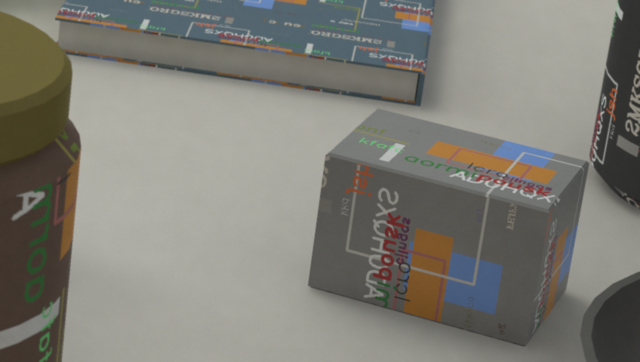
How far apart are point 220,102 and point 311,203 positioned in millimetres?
88

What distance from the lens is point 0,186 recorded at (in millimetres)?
507

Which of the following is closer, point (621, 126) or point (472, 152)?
point (472, 152)

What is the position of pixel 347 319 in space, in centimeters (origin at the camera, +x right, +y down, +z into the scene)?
(0.8, 4.1, 68.9)

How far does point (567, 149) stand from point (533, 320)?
162mm

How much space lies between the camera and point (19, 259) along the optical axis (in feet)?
1.696

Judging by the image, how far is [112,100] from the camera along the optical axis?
0.826 metres

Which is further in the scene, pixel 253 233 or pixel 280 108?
pixel 280 108

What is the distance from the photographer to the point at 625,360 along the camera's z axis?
0.647 m

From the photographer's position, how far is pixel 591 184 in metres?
0.810

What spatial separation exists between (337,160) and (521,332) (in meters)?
0.074

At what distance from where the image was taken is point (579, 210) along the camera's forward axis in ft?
2.337

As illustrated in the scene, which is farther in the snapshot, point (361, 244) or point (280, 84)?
point (280, 84)

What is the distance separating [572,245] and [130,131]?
17.0 centimetres

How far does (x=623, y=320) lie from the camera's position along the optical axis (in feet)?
2.144

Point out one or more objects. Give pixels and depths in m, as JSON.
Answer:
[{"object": "box", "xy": [447, 225], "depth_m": 0.682}]

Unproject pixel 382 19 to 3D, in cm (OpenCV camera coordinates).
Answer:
(2.4, -6.2, 90.2)

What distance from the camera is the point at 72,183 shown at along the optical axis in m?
0.532
